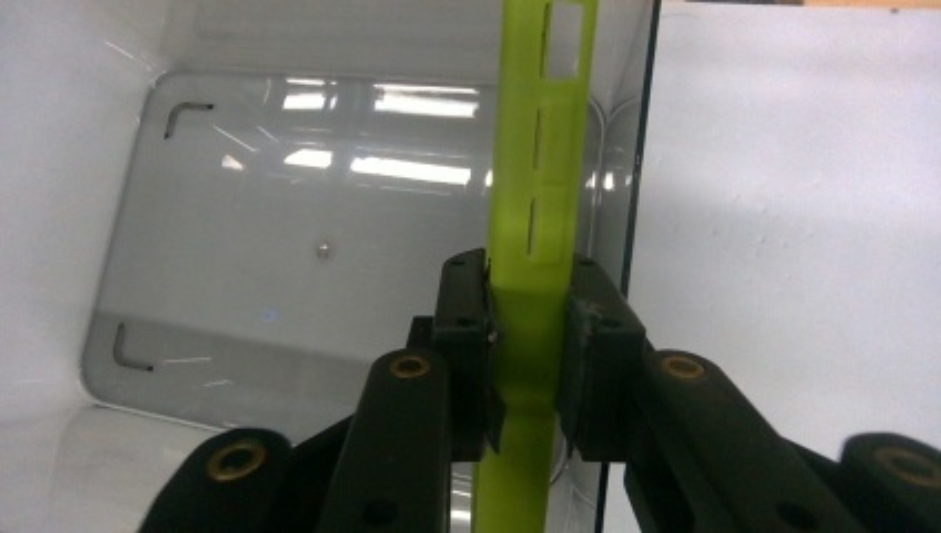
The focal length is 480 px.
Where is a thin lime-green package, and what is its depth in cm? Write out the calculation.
Location: (540, 200)
Edges: (488, 263), (572, 268)
Size in the image = √((572 - 488)² + (268 - 263)²) = 84 px
Actual size ≈ 1.5 cm
Distance = focal length · actual size / size in the image = 480 · 1.5 / 84 = 8.6 cm
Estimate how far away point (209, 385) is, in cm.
21.2
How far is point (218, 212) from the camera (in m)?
0.223
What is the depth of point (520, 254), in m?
0.086
